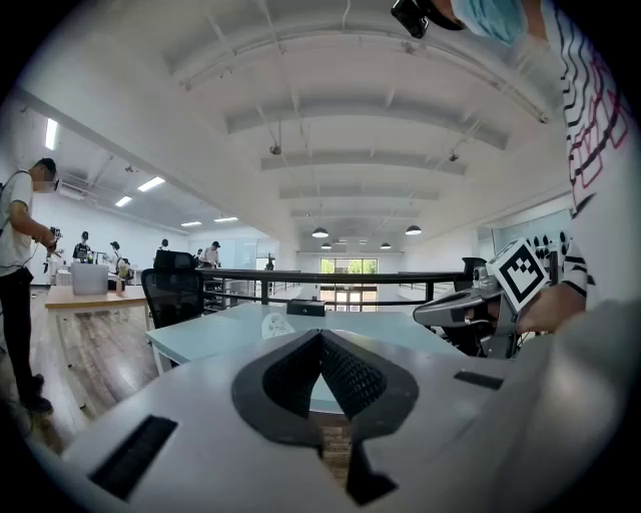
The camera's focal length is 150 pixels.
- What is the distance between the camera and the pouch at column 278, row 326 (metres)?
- about 0.60 metres
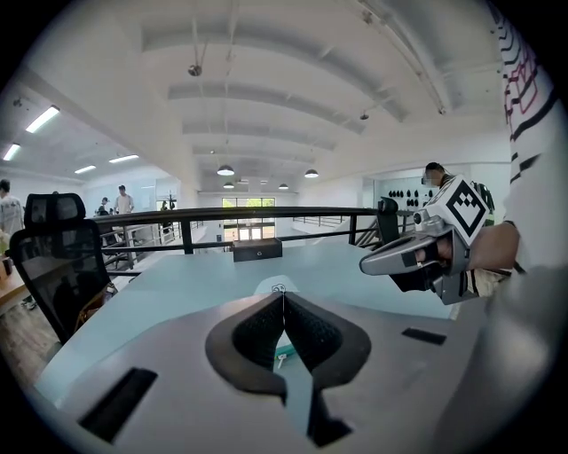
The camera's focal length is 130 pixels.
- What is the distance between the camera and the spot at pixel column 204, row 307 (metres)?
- about 0.30 metres
